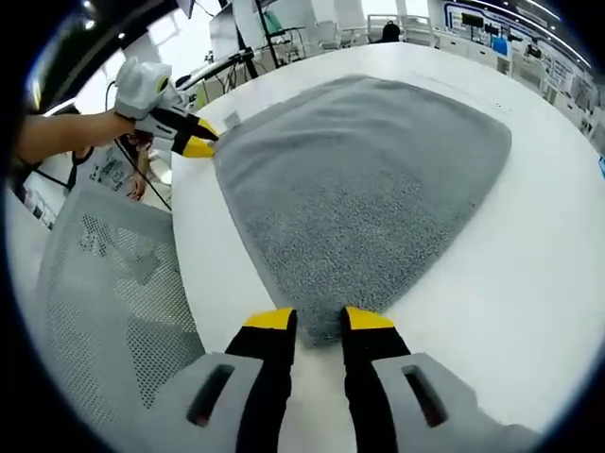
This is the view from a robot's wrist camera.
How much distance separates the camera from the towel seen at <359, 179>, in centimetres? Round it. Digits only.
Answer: 19
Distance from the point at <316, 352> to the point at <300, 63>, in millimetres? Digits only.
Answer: 817
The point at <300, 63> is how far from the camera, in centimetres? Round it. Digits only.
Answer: 57
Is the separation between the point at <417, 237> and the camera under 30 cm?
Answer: yes
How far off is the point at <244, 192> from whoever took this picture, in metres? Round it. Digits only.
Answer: 0.22
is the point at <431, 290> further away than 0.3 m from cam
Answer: no
